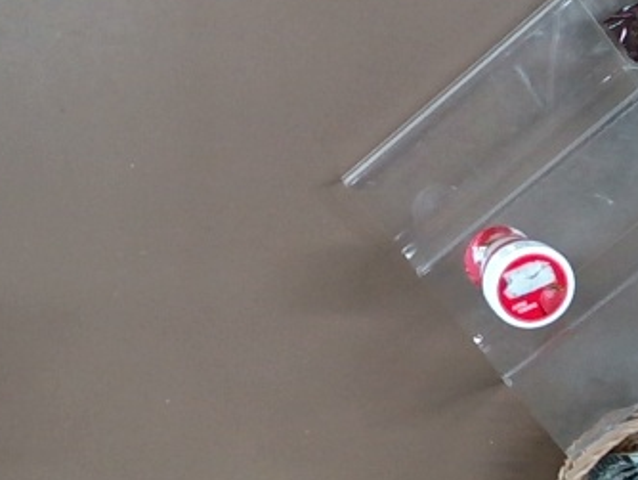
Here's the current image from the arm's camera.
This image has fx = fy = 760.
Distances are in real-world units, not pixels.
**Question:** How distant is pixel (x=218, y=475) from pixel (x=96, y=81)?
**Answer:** 14.0 inches

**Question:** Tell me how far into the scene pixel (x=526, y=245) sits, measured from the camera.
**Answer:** 16.9 inches

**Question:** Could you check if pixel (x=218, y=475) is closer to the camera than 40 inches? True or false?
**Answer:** True

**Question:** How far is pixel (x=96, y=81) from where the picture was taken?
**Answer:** 23.6 inches

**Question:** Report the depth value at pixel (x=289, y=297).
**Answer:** 25.0 inches

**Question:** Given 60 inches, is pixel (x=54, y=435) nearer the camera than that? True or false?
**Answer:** True

